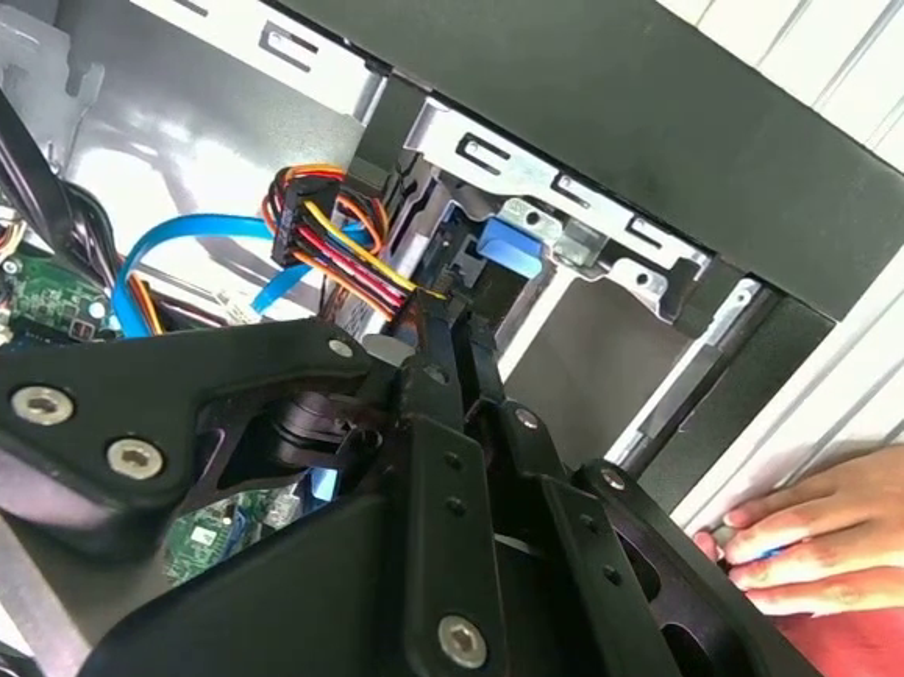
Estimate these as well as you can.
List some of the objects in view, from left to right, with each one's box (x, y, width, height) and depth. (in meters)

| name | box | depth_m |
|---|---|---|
| green circuit board | [9, 254, 100, 88] | 0.303 |
| blue flat cable | [112, 214, 161, 124] | 0.196 |
| green circuit board | [165, 502, 68, 83] | 0.382 |
| blue flat cable | [251, 265, 61, 50] | 0.257 |

